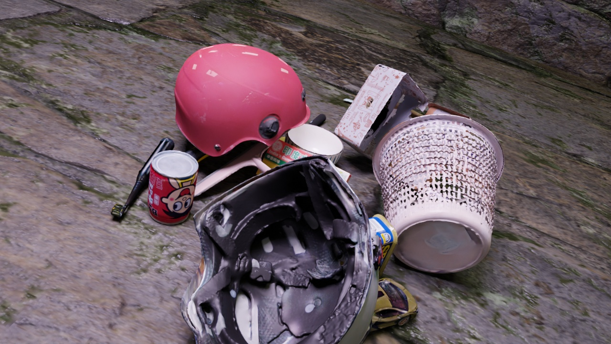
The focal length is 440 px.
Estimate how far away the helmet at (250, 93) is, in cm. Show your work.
Edges: (175, 110), (310, 110)
Actual size ≈ 23.1 cm
Apparent size = 310 - 175 = 135 px
Depth = focal length * actual size / apparent size = 440 * 23.1 / 135 = 75.3 cm
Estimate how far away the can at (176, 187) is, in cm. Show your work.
Edges: (176, 150), (166, 224)
Actual size ≈ 11.1 cm
Apparent size = sqrt((176 - 166)^2 + (224 - 150)^2) = 75 px
Depth = focal length * actual size / apparent size = 440 * 11.1 / 75 = 65.1 cm
